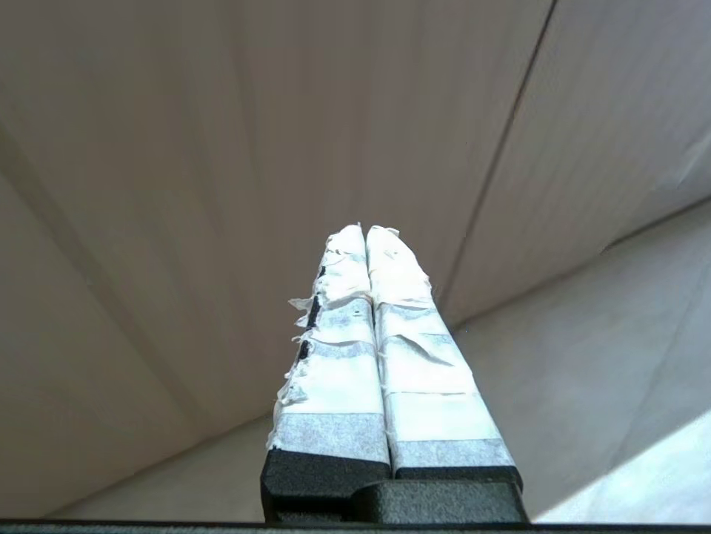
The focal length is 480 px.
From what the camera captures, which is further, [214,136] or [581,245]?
[581,245]

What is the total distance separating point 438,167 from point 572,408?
1.986 ft

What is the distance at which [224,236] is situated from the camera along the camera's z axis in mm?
422

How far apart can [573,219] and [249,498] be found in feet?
2.27

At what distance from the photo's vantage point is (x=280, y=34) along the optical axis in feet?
0.99

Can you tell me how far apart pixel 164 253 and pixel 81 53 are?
18.1 centimetres

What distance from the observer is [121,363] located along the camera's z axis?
492 millimetres

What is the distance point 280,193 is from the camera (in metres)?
0.41

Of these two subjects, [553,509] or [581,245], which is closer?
[553,509]

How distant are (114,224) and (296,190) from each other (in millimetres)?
152

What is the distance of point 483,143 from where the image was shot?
50.9 centimetres

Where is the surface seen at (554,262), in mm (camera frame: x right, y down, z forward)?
(367, -9, 917)

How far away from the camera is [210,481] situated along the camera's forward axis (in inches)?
30.50

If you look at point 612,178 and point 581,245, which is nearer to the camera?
point 612,178

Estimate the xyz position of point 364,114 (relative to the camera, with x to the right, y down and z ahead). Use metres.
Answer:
(0.007, -0.123, 0.392)

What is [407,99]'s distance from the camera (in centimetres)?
40.4

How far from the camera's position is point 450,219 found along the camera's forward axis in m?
0.60

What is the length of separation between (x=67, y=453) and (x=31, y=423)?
11.6 centimetres

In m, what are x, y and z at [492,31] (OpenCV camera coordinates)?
(0.108, -0.187, 0.391)

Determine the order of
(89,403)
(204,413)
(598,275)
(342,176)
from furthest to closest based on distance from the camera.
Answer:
(598,275)
(204,413)
(89,403)
(342,176)

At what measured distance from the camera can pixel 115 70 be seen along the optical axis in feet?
0.88

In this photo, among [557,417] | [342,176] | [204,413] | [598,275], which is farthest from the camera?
[598,275]

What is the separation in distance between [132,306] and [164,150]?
0.577 feet
